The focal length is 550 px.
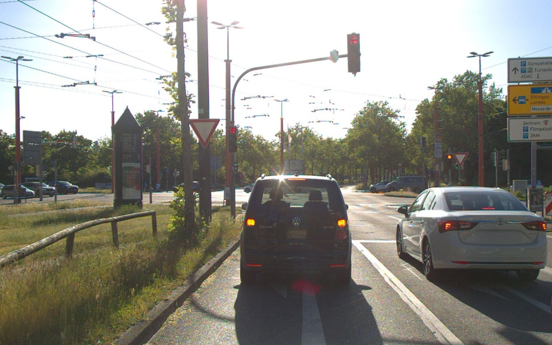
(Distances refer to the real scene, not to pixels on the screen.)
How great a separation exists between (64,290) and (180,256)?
10.7 feet

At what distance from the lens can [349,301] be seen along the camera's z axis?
7.33 metres

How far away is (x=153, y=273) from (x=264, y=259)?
164 cm

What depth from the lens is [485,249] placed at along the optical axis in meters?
7.95

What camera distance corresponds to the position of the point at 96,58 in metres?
22.2

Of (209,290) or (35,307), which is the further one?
(209,290)

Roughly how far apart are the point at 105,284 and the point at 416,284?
453cm

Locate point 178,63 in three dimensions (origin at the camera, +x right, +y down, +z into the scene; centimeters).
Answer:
(-214, -227, 1224)

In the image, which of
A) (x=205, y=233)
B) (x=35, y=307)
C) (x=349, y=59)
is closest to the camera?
(x=35, y=307)

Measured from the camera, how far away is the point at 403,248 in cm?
1136

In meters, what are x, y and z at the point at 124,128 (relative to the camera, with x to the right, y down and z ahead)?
(-8.15, -2.25, 30.13)

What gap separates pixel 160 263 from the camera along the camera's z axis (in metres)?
8.82

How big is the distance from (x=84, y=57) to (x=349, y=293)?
18.0 meters

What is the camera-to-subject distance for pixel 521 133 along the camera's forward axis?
2200 centimetres

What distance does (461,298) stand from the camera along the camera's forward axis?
24.5ft

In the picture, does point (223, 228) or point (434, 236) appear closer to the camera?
point (434, 236)

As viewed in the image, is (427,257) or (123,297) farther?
(427,257)

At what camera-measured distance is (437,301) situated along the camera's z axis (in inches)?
282

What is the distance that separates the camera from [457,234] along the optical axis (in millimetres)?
8140

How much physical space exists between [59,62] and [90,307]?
19.9 m

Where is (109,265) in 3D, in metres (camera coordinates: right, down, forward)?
(-2.33, 1.25, 7.84)

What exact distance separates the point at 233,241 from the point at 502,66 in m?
14.8

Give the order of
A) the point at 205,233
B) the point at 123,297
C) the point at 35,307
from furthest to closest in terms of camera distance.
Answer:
the point at 205,233, the point at 123,297, the point at 35,307
